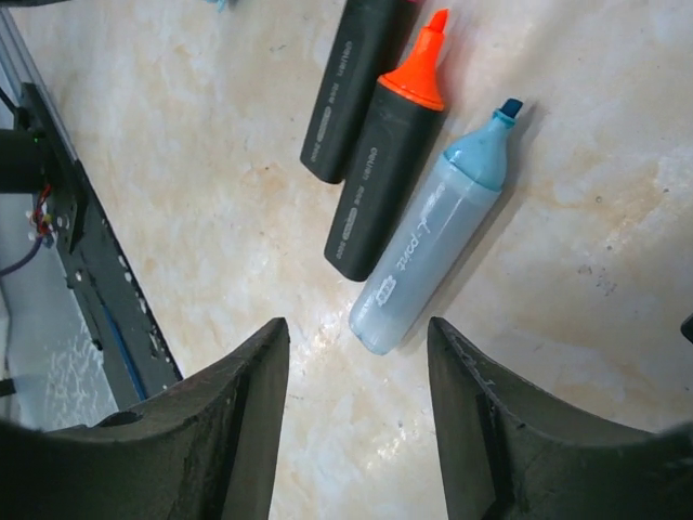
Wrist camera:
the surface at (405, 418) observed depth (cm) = 18.8
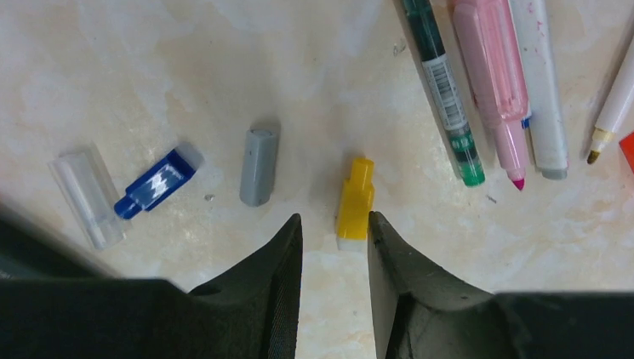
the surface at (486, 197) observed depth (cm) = 16.8
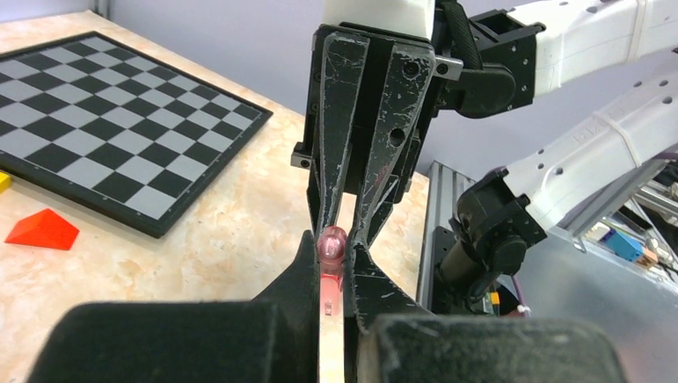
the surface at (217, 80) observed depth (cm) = 67.5
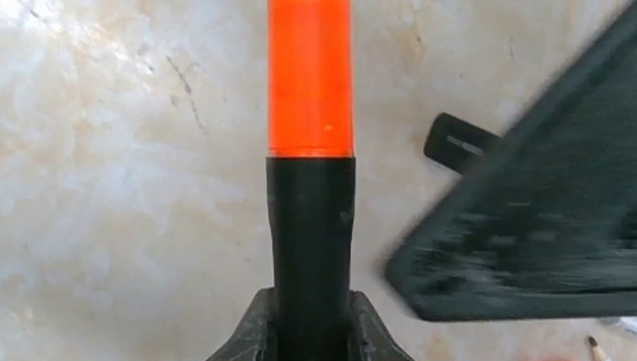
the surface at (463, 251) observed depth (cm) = 9.3
